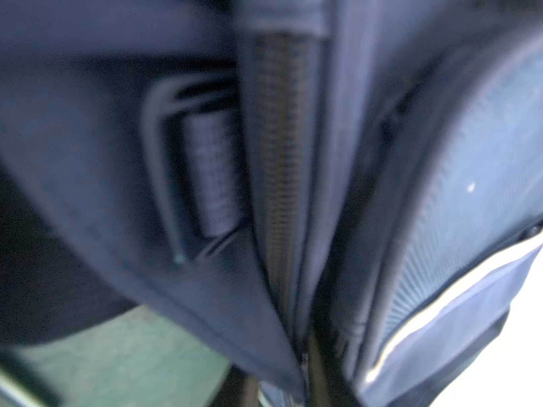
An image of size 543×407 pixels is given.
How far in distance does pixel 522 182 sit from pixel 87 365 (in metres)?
0.17

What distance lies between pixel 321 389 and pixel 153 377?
88 millimetres

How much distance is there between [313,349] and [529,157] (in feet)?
0.31

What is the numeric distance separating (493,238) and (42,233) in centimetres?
15.8

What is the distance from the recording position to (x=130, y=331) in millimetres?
95

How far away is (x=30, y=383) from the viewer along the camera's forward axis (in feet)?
0.27

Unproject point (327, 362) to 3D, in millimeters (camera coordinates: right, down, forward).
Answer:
(18, 47, 72)

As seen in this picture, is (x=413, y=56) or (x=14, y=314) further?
(x=14, y=314)

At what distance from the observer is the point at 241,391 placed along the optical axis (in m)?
0.06

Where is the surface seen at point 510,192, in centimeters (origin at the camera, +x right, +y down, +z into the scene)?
(8.6, -0.4, 7.7)

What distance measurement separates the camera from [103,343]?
9.0 centimetres

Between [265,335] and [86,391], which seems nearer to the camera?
[265,335]

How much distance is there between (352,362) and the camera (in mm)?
86

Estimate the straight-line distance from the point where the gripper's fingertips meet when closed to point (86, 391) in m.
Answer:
0.08

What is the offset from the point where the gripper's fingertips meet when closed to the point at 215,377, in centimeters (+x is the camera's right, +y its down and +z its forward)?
(-4.0, 5.0, 4.7)

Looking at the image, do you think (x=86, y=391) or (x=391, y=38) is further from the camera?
(x=86, y=391)

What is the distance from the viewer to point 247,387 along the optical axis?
66 mm

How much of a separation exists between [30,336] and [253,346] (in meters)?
0.07

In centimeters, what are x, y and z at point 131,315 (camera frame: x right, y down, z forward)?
(-5.3, 4.0, 9.2)

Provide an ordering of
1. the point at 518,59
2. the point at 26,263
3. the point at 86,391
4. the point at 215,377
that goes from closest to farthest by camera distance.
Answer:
1. the point at 518,59
2. the point at 26,263
3. the point at 86,391
4. the point at 215,377

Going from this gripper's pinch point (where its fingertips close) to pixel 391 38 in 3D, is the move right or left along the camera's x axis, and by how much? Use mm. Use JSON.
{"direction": "right", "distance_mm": 20}

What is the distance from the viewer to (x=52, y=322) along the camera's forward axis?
76mm

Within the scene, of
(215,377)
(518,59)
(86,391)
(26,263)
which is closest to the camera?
(518,59)

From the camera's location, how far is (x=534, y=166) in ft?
0.25

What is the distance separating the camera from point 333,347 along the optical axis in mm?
80

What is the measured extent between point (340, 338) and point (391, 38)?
0.09 metres

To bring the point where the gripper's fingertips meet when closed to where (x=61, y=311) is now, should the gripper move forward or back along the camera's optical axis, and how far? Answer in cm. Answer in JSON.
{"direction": "back", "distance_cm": 2.1}
